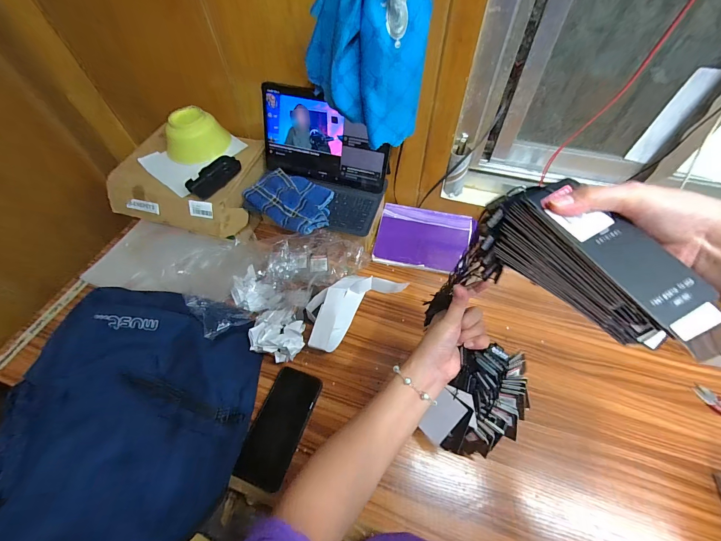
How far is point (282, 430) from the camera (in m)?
0.511
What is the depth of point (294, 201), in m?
0.613
